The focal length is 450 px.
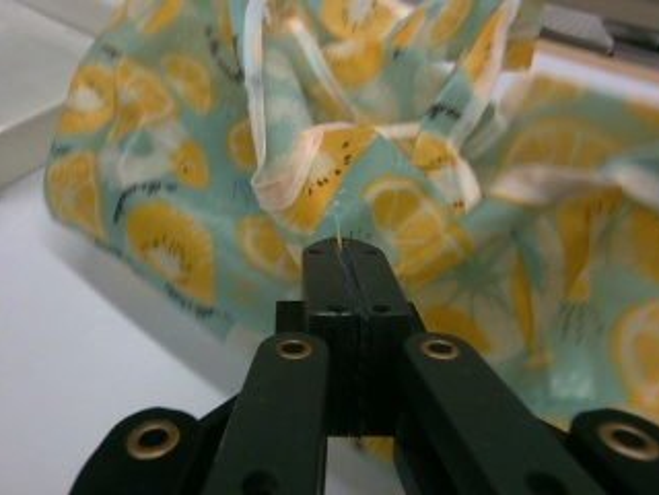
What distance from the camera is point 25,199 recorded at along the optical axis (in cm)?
26.0

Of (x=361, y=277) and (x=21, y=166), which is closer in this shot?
(x=361, y=277)

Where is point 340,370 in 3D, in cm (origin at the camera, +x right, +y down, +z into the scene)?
(0.2, 2.2, 8.1)

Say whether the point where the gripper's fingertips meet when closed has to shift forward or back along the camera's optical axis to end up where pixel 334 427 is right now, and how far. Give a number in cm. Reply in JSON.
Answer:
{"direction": "back", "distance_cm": 3.0}

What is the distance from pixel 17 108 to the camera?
32.3cm

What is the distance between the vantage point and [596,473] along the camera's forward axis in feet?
0.180

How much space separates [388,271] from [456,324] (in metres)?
0.047

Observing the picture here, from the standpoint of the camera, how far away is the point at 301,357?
6.9 centimetres

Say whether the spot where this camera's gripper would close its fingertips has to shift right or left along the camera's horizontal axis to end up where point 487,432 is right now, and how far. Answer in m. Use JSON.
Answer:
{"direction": "right", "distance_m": 0.017}

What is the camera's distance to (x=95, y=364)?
19.6 cm

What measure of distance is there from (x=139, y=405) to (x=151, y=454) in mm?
151

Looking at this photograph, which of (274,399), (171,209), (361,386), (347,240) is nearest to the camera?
(274,399)

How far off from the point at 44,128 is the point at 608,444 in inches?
12.26

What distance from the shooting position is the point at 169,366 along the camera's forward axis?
0.197 meters

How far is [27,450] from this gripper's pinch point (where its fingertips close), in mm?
154

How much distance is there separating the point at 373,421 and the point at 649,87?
1.477 feet

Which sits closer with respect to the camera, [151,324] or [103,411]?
[103,411]

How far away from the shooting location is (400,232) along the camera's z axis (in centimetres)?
12.5

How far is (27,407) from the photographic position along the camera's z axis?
18.0 cm

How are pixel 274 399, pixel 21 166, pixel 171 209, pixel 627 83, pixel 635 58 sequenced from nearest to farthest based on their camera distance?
1. pixel 274 399
2. pixel 171 209
3. pixel 21 166
4. pixel 627 83
5. pixel 635 58

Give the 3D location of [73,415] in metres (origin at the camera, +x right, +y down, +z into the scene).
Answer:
(-0.107, 0.070, 0.179)

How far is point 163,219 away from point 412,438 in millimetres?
122

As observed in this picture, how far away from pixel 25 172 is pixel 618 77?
48.5 centimetres

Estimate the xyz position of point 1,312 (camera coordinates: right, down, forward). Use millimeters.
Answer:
(-162, 32, 209)

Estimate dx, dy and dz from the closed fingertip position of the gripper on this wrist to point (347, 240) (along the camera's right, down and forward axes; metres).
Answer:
(0.003, -0.008, 0.006)

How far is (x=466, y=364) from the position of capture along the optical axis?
0.068 m

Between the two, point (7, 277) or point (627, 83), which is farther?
point (627, 83)
